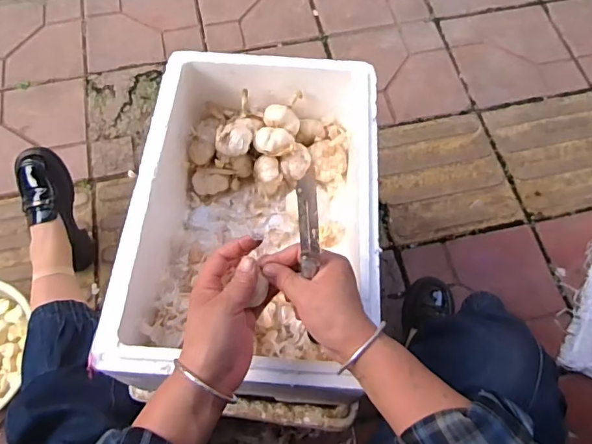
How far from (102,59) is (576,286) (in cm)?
122.8

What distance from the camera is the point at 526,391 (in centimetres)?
41.0

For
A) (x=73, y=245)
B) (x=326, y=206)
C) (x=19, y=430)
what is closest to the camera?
(x=19, y=430)

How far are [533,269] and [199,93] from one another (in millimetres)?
747

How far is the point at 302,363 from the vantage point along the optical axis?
47.4cm

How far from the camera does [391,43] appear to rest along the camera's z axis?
1219mm

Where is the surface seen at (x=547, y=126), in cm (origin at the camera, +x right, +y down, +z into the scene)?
(60.1, -22.7, 111.2)

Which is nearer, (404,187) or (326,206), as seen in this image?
(326,206)

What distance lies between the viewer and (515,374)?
1.380 feet

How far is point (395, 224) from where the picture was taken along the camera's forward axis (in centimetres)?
100.8

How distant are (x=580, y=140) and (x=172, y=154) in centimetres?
96.3

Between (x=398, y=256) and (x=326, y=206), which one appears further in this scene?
(x=398, y=256)

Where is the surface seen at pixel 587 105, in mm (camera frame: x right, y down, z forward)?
(711, -284, 1137)

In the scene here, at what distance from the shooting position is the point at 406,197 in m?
1.03

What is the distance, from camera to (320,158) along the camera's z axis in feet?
2.35

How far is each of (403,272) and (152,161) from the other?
587 millimetres

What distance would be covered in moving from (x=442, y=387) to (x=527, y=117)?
3.072ft

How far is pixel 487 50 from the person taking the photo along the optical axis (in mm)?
1203

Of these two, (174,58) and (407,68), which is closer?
(174,58)

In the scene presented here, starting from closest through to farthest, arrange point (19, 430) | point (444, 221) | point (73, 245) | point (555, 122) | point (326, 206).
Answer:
point (19, 430), point (326, 206), point (73, 245), point (444, 221), point (555, 122)

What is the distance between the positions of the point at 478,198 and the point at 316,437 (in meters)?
0.60

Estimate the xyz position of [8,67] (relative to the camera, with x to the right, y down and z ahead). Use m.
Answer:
(-0.731, -0.392, 1.186)

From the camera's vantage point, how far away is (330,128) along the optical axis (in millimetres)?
732
